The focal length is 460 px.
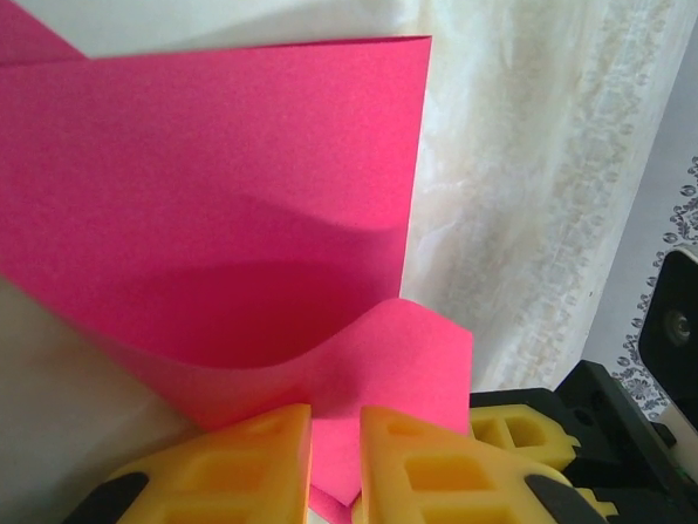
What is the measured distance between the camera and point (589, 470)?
0.12 meters

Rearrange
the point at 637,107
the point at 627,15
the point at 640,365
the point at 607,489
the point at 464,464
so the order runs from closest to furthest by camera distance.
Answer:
the point at 464,464 → the point at 607,489 → the point at 627,15 → the point at 637,107 → the point at 640,365

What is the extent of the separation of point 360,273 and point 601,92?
0.22 m

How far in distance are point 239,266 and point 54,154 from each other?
0.03m

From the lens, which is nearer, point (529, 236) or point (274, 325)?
point (274, 325)

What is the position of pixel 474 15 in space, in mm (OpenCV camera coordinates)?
(31, -60, 112)

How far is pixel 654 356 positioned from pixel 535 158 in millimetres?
87

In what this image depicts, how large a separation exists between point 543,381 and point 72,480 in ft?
1.30

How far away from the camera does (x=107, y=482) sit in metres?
0.06

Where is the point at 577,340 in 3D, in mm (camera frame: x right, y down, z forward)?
(247, 85, 503)

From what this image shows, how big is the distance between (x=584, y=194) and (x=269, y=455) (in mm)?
279

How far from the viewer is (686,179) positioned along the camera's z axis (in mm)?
552

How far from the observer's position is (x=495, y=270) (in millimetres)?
190

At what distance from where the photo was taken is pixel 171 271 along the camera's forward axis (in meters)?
0.06

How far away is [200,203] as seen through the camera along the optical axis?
6.2 cm

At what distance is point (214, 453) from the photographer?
70 mm

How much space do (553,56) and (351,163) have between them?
4.93 inches

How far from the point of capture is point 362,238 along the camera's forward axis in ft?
0.29

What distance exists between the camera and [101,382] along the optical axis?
63mm

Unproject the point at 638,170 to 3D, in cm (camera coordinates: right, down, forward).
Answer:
(29.2, -9.2, 46.9)

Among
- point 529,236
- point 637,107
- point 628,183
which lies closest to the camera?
point 529,236

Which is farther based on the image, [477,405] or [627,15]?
[627,15]

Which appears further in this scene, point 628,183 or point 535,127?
point 628,183
